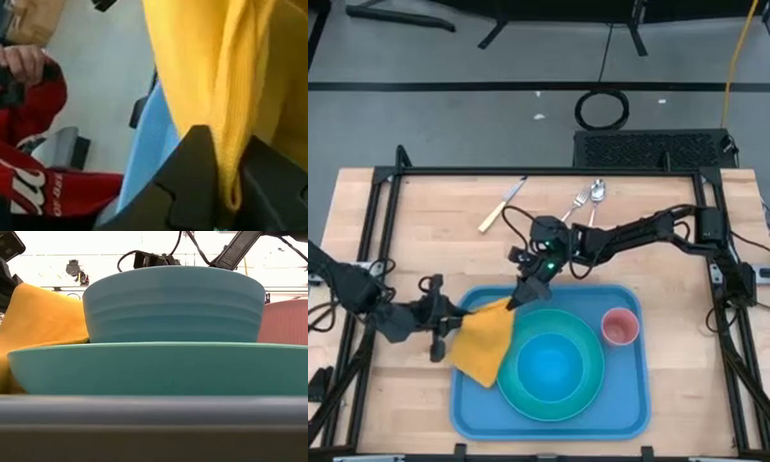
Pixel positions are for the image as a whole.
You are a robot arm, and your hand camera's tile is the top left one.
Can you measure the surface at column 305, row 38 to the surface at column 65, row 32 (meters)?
roughly 5.249 m
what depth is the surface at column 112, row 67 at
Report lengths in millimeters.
3326 mm from the camera.
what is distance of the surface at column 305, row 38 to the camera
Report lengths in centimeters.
Roughly 16.2 cm.
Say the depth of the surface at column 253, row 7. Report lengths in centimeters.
It's roughly 11.3 cm from the lens.
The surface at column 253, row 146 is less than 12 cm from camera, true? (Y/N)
Y.
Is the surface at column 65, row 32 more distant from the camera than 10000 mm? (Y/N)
N.
